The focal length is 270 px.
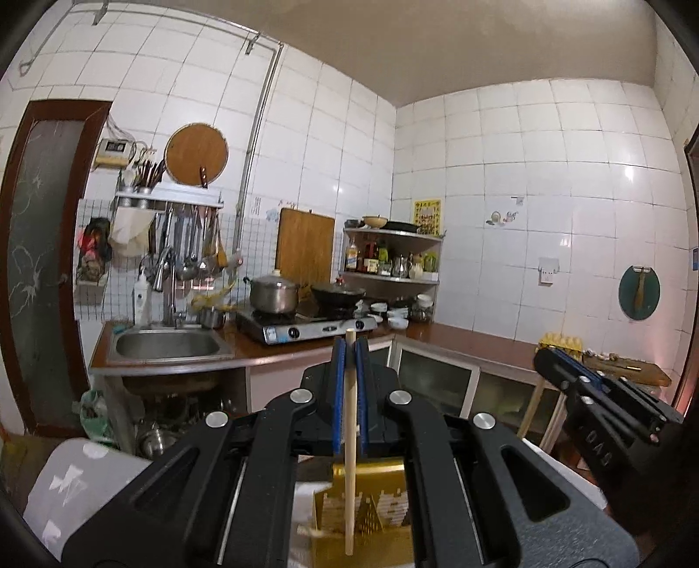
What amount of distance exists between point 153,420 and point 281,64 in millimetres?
2299

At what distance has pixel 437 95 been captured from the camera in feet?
6.33

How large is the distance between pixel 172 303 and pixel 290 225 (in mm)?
853

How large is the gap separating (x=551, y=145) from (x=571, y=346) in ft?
4.32

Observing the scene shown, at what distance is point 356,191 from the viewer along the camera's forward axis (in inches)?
79.94

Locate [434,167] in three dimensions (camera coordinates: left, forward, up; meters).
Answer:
(-0.699, 2.014, 0.911)

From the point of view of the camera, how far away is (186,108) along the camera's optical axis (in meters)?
1.07

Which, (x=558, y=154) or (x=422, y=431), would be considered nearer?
(x=422, y=431)

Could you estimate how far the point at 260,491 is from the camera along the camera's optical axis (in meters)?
0.04

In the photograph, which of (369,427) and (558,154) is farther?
(558,154)

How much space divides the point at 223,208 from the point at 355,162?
112.1 centimetres

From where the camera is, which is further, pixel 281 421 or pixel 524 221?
pixel 524 221

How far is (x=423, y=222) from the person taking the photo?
6.884ft

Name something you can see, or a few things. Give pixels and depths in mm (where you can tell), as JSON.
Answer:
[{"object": "sink", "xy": [168, 345], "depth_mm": 898}, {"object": "wooden chopstick", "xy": [350, 459]}, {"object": "yellow slotted utensil basket", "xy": [376, 511]}, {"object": "pot", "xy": [275, 295], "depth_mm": 1212}]

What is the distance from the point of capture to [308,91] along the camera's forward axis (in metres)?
1.59

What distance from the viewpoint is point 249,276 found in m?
1.51

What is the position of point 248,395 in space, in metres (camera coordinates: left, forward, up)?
(0.404, 0.957, -0.467)

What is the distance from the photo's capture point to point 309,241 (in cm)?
175.7
